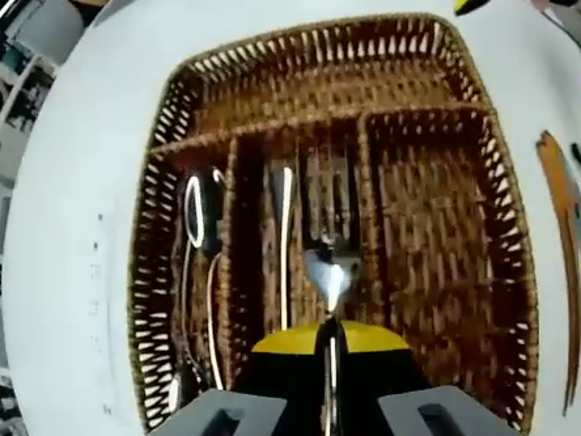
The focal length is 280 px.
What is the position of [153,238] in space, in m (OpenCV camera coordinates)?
(-0.106, 0.017, 0.196)

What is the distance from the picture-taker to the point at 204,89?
0.25 metres

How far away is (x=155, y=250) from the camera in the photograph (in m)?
0.20

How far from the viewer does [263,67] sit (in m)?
0.22

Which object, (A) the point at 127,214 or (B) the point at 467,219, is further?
(A) the point at 127,214

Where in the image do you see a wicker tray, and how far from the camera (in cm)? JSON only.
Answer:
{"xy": [170, 132], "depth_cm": 21.7}

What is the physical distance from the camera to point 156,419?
0.15m

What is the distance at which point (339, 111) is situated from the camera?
0.15 meters

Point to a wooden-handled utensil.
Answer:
[571,255]

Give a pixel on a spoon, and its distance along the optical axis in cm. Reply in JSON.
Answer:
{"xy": [284, 237], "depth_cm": 18.7}

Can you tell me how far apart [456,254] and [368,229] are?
0.229 ft

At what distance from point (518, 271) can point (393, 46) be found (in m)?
0.20

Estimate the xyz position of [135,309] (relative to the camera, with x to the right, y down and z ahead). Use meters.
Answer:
(-0.112, 0.065, 0.168)

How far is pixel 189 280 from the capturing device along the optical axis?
20.3 centimetres

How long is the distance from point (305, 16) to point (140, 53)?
0.28 metres

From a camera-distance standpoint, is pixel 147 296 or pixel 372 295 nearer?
pixel 372 295

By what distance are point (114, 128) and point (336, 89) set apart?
0.953 ft

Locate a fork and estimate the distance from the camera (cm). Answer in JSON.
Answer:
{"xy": [331, 263], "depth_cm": 12.7}

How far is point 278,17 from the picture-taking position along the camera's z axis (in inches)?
10.40

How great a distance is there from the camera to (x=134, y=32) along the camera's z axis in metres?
0.39

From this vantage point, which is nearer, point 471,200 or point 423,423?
point 423,423
